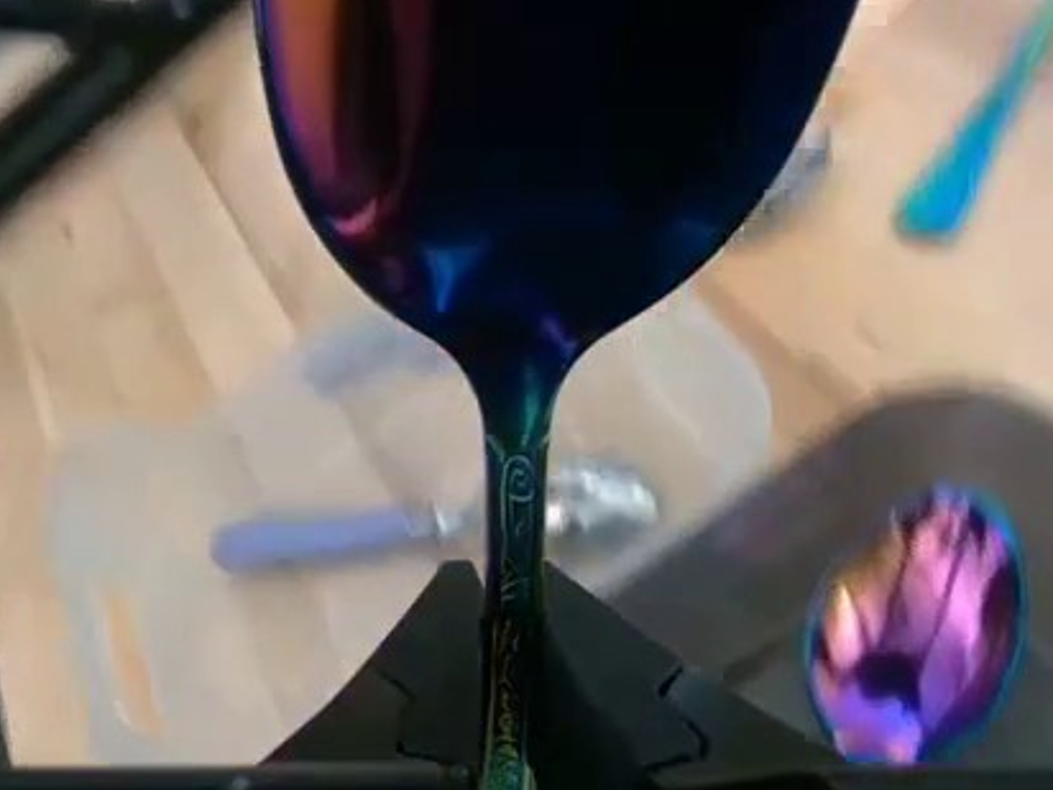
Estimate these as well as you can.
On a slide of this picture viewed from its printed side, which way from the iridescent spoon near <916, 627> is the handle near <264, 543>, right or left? Left
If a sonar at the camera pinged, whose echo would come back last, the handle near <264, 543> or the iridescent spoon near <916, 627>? The handle
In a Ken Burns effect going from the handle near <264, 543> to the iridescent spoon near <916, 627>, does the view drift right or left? Right
